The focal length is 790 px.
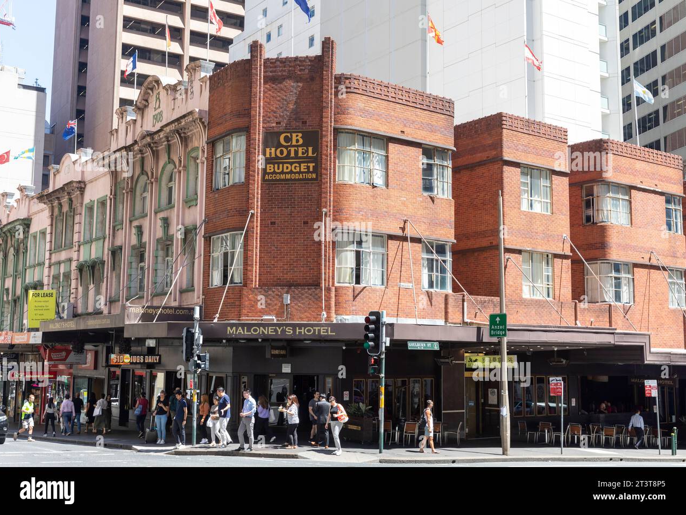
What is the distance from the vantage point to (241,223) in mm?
27499

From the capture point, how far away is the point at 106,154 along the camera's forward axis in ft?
124

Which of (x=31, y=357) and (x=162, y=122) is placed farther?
(x=31, y=357)

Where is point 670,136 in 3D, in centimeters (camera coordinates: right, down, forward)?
(2821, -1042, 6788)

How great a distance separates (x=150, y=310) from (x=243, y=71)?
920cm

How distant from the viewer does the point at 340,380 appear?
2733 cm

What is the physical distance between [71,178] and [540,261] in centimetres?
2462

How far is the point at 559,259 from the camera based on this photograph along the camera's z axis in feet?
108

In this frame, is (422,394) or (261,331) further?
(422,394)

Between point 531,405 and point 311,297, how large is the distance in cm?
1255

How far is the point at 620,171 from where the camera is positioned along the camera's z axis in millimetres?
34535

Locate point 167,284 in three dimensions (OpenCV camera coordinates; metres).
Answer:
(-7.19, 1.11, 32.15)

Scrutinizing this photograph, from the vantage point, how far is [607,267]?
34.2 m

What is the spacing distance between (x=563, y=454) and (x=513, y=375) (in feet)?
28.3

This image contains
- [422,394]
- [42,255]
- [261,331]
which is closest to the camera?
[261,331]

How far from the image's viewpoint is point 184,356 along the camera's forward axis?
76.6ft

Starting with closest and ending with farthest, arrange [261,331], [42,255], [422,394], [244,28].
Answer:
[261,331] → [422,394] → [42,255] → [244,28]

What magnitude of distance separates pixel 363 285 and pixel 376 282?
21.9 inches

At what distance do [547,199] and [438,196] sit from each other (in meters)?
5.81

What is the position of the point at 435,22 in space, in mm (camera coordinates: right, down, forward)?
(5611, -14322, 48002)

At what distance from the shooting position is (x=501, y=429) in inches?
946

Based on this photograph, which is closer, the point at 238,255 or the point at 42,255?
the point at 238,255

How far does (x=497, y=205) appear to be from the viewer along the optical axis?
30971 millimetres
